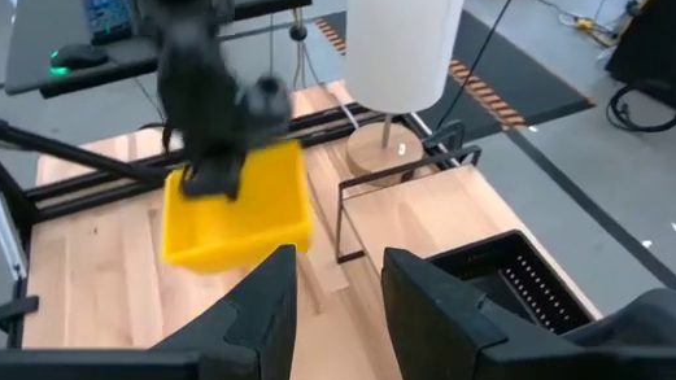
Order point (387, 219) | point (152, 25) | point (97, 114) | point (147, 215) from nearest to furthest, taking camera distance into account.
point (152, 25), point (387, 219), point (147, 215), point (97, 114)

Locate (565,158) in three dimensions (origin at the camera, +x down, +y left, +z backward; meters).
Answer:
(-0.154, -1.117, -2.172)

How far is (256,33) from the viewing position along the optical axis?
2.79 meters

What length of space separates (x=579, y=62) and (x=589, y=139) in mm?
758

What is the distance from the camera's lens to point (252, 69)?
250.2 cm

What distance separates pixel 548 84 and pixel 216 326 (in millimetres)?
2901

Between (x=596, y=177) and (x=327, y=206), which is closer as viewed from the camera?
(x=327, y=206)

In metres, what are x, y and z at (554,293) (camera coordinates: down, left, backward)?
(0.102, -0.211, -0.430)

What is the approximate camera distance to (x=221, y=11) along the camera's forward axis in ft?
1.16

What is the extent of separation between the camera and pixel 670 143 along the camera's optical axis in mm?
2273

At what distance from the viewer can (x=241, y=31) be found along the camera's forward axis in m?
2.81

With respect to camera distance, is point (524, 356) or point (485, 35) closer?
point (524, 356)

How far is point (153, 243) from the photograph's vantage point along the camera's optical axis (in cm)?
68.4

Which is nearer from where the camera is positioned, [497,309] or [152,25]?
[497,309]

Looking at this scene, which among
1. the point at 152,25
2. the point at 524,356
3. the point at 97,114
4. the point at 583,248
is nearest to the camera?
the point at 524,356

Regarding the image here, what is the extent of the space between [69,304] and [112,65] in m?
0.58

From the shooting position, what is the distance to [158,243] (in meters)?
0.68

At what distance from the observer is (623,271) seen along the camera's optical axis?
68.85 inches

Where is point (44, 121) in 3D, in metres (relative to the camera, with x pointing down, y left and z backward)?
(-0.374, 1.595, -2.157)

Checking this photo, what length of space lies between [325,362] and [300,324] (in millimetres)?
63

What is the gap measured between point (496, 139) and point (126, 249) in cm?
200.1

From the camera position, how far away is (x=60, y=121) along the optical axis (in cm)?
215.9

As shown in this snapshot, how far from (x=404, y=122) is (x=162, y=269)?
1.775ft
